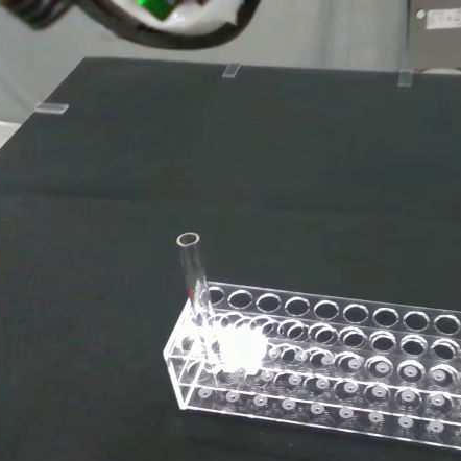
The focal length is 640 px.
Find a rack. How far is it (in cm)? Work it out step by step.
Pixel: (334, 365)
Edge pixels: (328, 427), (343, 298)
Apparent size = sqrt((343 - 328)^2 + (427 - 298)^2) = 130 px
Physical size ≈ 10.4 cm
Distance = focal length * physical size / apparent size = 640 * 10.4 / 130 = 51.2 cm
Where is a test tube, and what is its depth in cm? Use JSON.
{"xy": [192, 274], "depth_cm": 46.8}
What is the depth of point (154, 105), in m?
0.89
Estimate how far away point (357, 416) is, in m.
0.51
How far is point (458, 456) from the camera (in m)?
0.49
